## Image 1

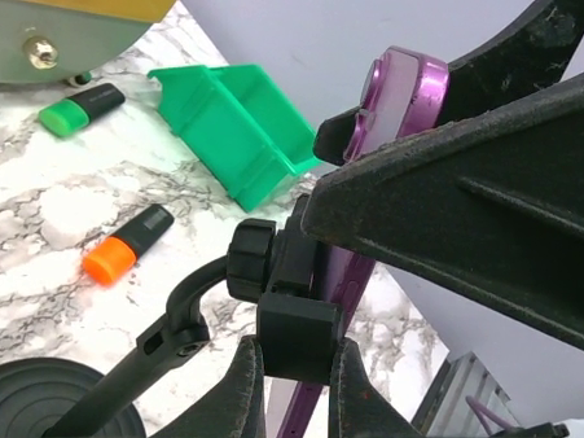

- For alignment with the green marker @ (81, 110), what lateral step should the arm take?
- 20 centimetres left.
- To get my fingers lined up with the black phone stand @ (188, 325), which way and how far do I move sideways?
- 5 centimetres left.
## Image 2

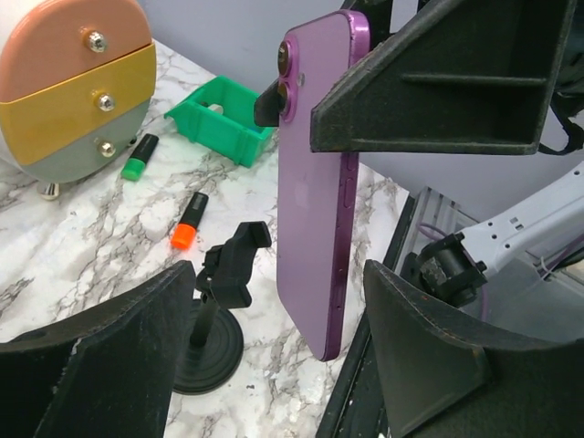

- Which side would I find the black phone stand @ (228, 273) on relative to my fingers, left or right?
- Left.
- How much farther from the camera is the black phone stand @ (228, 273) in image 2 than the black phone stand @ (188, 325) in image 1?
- 6 centimetres.
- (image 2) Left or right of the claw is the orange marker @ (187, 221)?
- Left.
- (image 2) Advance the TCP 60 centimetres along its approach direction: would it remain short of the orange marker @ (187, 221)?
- No.
